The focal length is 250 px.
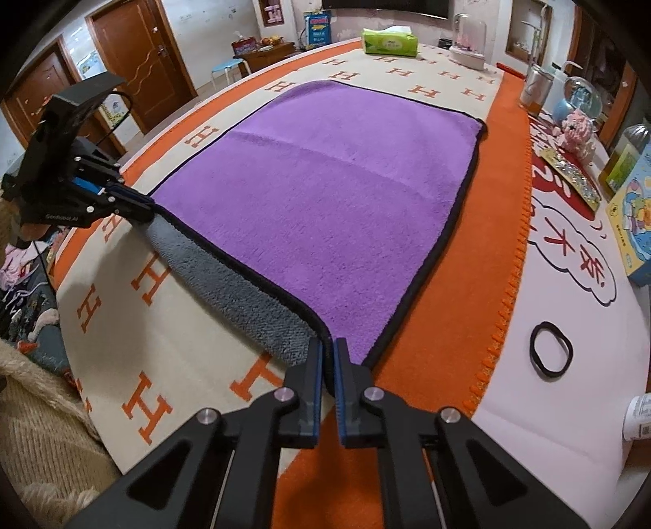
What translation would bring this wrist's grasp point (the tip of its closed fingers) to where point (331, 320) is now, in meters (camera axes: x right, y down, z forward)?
(0.002, -0.012, 0.024)

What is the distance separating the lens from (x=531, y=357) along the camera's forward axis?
0.13 metres

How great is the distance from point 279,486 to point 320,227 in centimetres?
18.3

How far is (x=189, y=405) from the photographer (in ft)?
0.45

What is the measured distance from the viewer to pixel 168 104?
2.06 metres

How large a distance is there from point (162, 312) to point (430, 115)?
36.1 cm

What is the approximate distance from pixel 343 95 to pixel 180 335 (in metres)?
0.35

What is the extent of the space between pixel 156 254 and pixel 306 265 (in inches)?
5.99

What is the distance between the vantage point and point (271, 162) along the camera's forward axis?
0.736 ft

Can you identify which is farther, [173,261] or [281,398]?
[173,261]

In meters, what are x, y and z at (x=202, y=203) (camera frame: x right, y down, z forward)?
(-0.120, -0.073, 0.210)

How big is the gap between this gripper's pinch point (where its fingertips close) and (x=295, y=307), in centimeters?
3.2

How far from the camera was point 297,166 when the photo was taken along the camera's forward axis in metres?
0.22

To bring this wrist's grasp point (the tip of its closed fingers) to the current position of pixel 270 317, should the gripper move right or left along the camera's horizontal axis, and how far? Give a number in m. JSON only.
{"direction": "left", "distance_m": 0.035}

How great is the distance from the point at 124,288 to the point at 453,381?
0.29m

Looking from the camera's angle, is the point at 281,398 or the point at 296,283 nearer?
the point at 281,398

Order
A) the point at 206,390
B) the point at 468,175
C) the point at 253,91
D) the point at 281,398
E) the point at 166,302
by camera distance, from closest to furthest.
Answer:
1. the point at 281,398
2. the point at 206,390
3. the point at 166,302
4. the point at 468,175
5. the point at 253,91

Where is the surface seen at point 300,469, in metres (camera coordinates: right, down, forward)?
(-0.016, 0.114, 0.117)

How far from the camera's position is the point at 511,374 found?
12.6cm

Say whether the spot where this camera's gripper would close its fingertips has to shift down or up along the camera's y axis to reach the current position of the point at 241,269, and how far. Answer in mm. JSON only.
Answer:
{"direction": "up", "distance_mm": 43}

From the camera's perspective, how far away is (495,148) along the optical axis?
22.3 cm

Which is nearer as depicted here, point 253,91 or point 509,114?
point 509,114

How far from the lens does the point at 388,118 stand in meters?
0.24

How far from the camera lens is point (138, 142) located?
192.8 cm

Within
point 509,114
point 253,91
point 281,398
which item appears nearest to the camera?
point 281,398

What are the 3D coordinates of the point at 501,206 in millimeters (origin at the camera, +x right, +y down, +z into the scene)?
(164, -68, 185)

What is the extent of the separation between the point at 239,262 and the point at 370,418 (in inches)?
5.31
